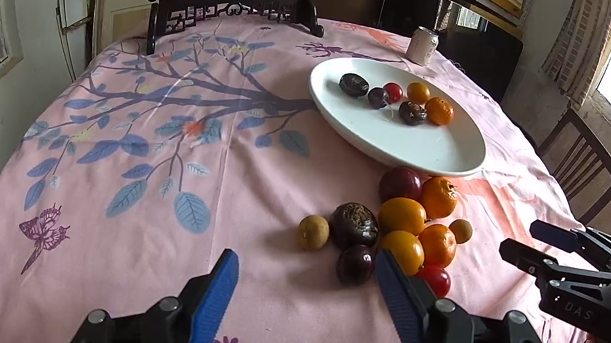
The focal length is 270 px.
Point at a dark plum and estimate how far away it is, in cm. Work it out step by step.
Position in the image: (355, 264)
Opposite edges: (354, 286), (355, 245)
Size in pixels = sqrt((355 - 354)**2 + (286 - 245)**2) = 41 px
Physical size ~ 2.7 cm
Distance from the camera = focal length * physical size / size in pixels = 270 * 2.7 / 41 = 17.8 cm
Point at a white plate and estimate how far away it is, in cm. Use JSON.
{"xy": [435, 152], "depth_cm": 30.2}
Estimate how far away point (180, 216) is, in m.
0.189
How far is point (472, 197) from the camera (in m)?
0.269
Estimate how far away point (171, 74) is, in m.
0.335
